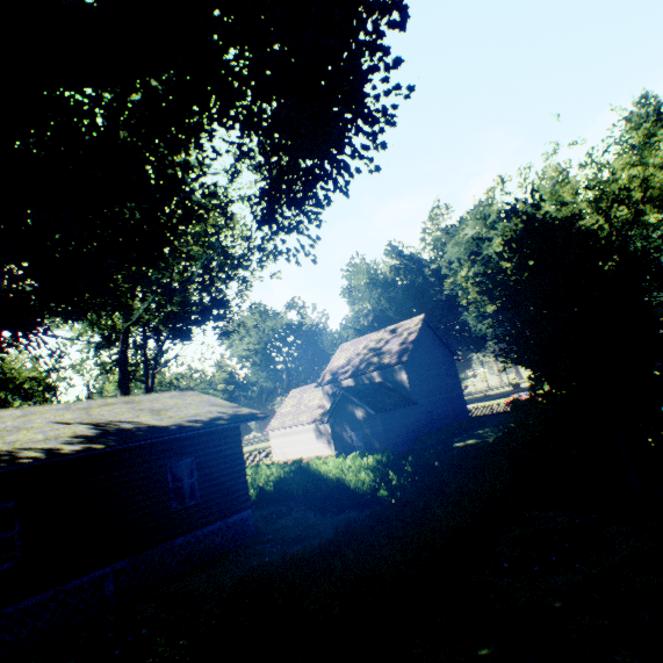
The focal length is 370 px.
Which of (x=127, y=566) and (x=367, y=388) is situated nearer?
(x=127, y=566)

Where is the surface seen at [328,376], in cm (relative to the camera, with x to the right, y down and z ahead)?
(-31, 470, 3875)

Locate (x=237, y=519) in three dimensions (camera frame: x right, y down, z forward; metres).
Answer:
(-3.61, 7.25, 14.50)

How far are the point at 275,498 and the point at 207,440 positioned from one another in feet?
29.2

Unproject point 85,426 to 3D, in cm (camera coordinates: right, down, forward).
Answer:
(-826, 320, 1266)

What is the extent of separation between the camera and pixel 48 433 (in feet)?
38.7

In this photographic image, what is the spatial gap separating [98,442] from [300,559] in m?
7.86

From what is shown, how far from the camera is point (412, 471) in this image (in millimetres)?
15023

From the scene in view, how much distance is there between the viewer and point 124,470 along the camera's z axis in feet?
40.1

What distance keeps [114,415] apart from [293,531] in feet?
26.7

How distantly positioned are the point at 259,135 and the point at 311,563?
1111cm

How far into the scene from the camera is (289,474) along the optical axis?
20.2 m

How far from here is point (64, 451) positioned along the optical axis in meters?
10.4

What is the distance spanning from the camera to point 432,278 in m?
73.7

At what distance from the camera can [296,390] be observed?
48262 millimetres

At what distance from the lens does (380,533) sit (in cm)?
731

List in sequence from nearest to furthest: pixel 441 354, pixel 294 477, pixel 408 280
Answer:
1. pixel 294 477
2. pixel 441 354
3. pixel 408 280

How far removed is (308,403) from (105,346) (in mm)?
24312

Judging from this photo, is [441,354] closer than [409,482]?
No

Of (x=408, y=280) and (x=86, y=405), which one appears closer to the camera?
(x=86, y=405)

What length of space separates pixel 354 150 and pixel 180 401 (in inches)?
518

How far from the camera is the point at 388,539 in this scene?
7076 millimetres

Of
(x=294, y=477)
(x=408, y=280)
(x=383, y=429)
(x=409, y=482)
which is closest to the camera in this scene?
(x=409, y=482)
